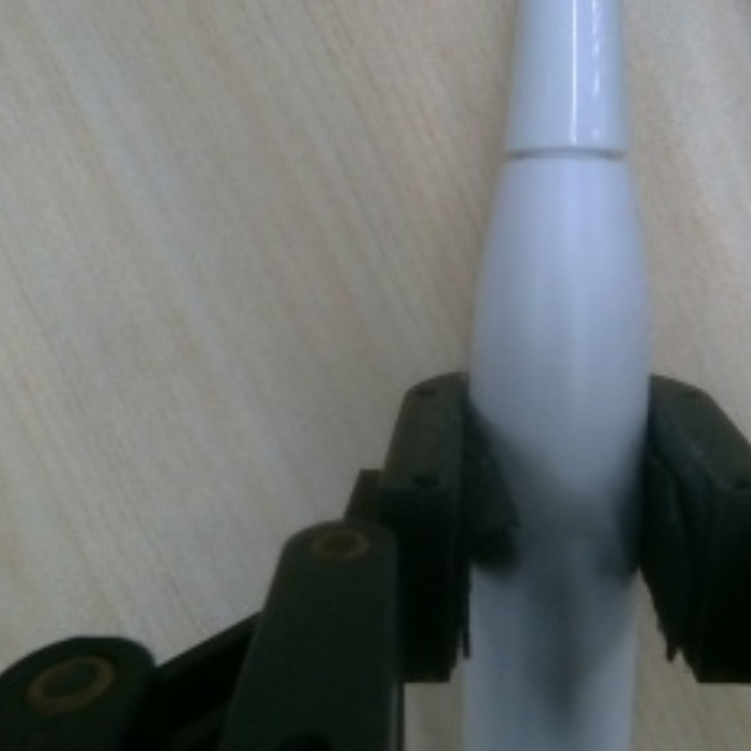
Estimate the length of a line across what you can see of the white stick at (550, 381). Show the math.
Real size ~ 2.2 cm
Opposite edges: (470, 380), (645, 383)
Apparent size = sqrt((645 - 470)**2 + (383 - 380)**2) = 175 px
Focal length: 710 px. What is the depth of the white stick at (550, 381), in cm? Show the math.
Distance from the camera = focal length * real size / apparent size = 710 * 2.2 / 175 = 8.9 cm
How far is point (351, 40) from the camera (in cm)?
10.2
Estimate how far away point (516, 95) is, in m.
0.086
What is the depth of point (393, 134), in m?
0.105
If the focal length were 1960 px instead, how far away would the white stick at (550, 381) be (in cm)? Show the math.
Distance from the camera = focal length * real size / apparent size = 1960 * 2.2 / 175 = 24.6 cm
